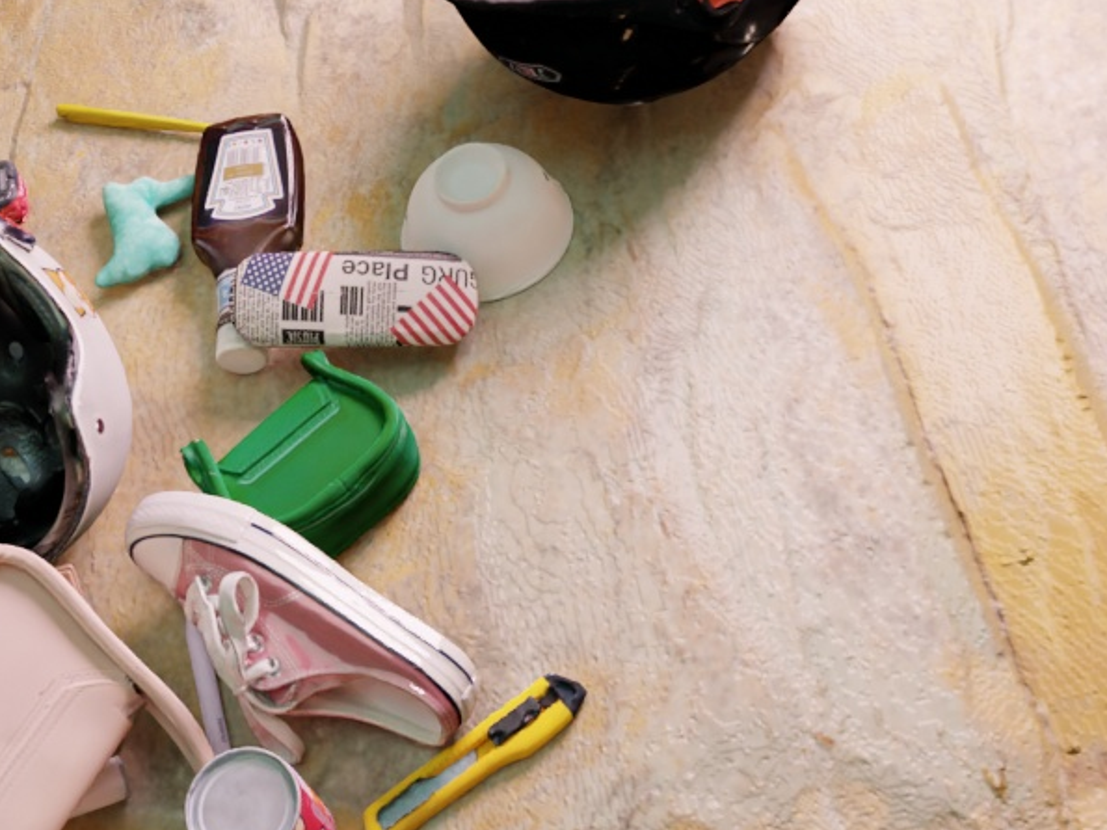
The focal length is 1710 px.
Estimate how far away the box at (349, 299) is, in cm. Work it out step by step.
Edges: (219, 299), (479, 299)
True span ≈ 17.0 cm
Apparent span = 479 - 219 = 260 px
Depth = focal length * true span / apparent span = 1710 * 17.0 / 260 = 111.8 cm
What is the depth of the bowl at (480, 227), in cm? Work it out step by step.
Edges: (422, 172), (558, 263)
True span ≈ 10.8 cm
Apparent span = sqrt((558 - 422)^2 + (263 - 172)^2) = 164 px
Depth = focal length * true span / apparent span = 1710 * 10.8 / 164 = 112.6 cm
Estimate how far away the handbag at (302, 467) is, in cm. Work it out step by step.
Edges: (210, 495), (362, 377)
True span ≈ 12.1 cm
Apparent span = sqrt((362 - 210)^2 + (495 - 377)^2) = 192 px
Depth = focal length * true span / apparent span = 1710 * 12.1 / 192 = 107.8 cm
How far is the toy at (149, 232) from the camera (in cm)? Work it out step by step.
Edges: (138, 177), (138, 280)
True span ≈ 7.4 cm
Apparent span = 280 - 177 = 103 px
Depth = focal length * true span / apparent span = 1710 * 7.4 / 103 = 122.9 cm
